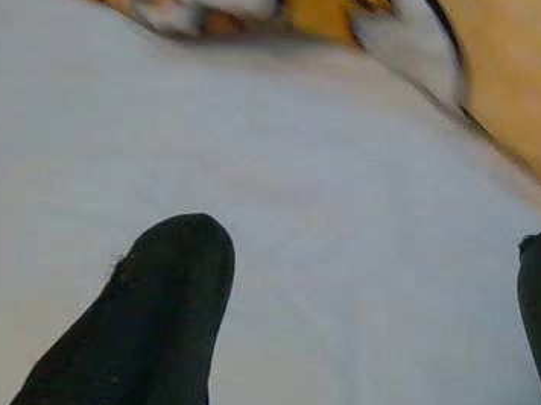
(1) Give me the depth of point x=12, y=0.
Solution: Around 521 mm.
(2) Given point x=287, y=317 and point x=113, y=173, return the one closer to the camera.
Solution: Point x=287, y=317.
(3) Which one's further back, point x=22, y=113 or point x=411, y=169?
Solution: Point x=22, y=113.
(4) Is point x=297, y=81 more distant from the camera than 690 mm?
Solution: No.
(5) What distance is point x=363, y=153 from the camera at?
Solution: Around 362 mm.
